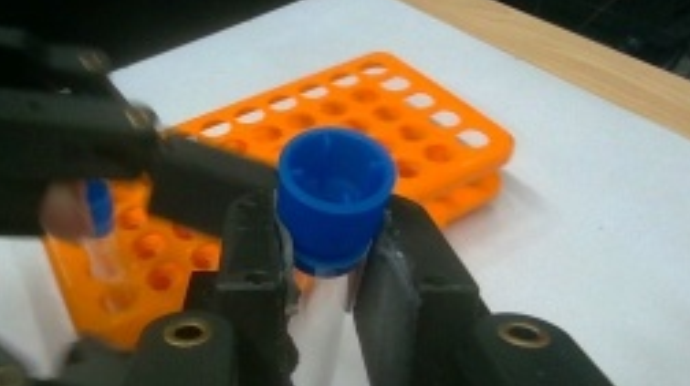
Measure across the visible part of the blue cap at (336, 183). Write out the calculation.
Actual span: about 2.0 cm
Opposite edges: (336, 130), (336, 275)
Span in pixels = 275 - 130 = 145 px
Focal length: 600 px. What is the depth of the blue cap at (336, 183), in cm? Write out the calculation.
Depth = focal length * actual span / span in pixels = 600 * 2.0 / 145 = 8.3 cm
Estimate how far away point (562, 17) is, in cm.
146.6
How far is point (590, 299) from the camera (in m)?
0.296
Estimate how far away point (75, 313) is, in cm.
25.9
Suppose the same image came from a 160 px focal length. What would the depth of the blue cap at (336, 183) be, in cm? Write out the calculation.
Depth = focal length * actual span / span in pixels = 160 * 2.0 / 145 = 2.2 cm
